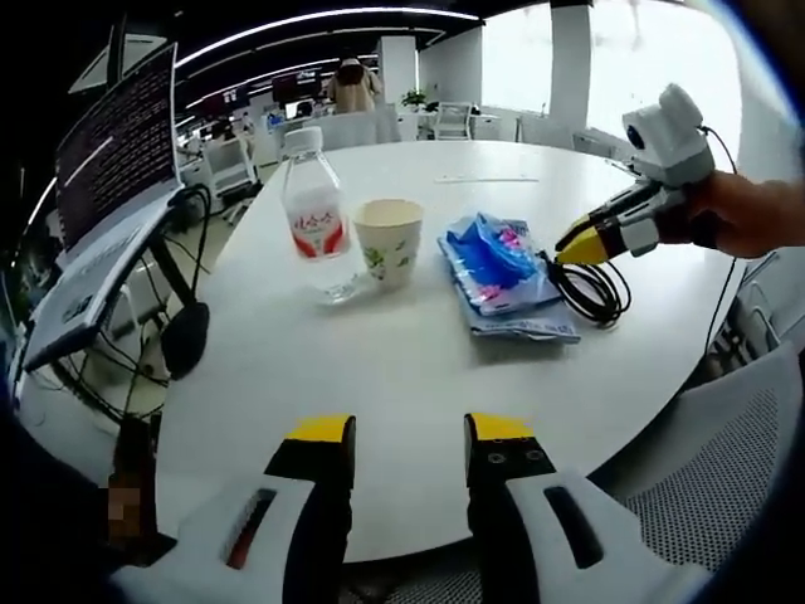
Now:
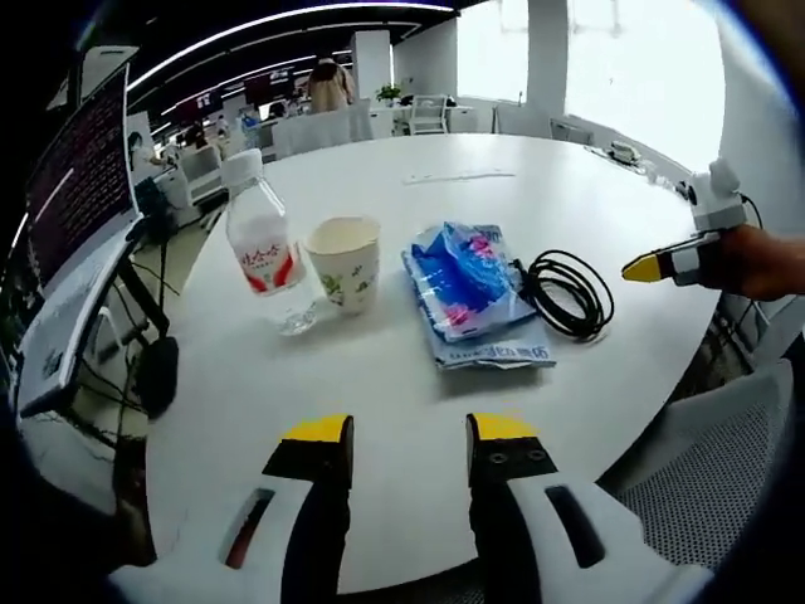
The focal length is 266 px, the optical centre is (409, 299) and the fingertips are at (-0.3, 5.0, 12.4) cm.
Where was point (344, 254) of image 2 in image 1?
[391, 228]
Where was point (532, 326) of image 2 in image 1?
[557, 308]
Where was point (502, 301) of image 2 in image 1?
[532, 280]
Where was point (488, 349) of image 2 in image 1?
[519, 322]
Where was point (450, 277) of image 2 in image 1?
[483, 261]
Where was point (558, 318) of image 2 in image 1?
[580, 303]
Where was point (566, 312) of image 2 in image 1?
[588, 299]
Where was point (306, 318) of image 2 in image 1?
[345, 290]
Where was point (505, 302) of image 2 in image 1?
[534, 282]
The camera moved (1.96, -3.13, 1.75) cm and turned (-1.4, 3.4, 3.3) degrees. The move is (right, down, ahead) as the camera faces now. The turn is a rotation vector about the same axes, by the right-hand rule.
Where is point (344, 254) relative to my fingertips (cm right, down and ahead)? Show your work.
In image 1: (391, 228)
Lens distortion: small
Without the rotation = (391, 228) rotated by (1.4, -3.4, -3.3) degrees = (371, 222)
Shift in y = 222 - 254 = -32 px
Pixels from centre = 222 - 299 = -77 px
Depth = (focal length * move down - pixels from centre * move ahead) / shift = (266 * (-3.13) - (-77) * 1.75) / (-32) = (-832.58 - (-134.75)) / (-32) = -697.83 / (-32) = 21.8 cm
Right of the camera ≈ -5.6 cm
Down from the camera ≈ -3.8 cm
From the fingertips = (right, down, depth) - fingertips = (-5.6, -3.8, 21.8) - (-0.3, 5.0, 12.4) = (-5.3, -8.8, 9.4) cm
Between the fingers? no
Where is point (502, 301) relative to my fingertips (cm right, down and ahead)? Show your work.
In image 1: (532, 280)
Lens distortion: too large to triangulate
Depth ≈ 21.8 cm
Right of the camera ≈ 7.9 cm
Down from the camera ≈ 0.1 cm
From the fingertips = (right, down, depth) - fingertips = (7.9, 0.1, 21.8) - (-0.3, 5.0, 12.4) = (8.2, -4.9, 9.4) cm
Between the fingers? no
